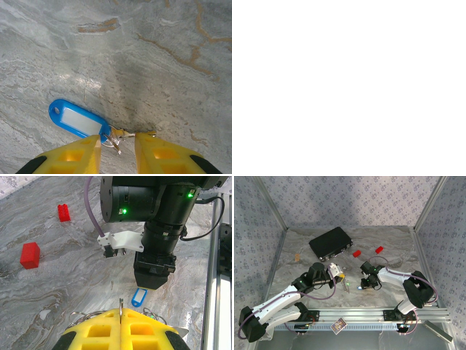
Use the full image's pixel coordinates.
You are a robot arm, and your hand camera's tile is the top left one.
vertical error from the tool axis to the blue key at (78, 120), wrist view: Up 0.5 cm
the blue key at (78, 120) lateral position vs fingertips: Left 2.9 cm
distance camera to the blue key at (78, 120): 10.4 cm
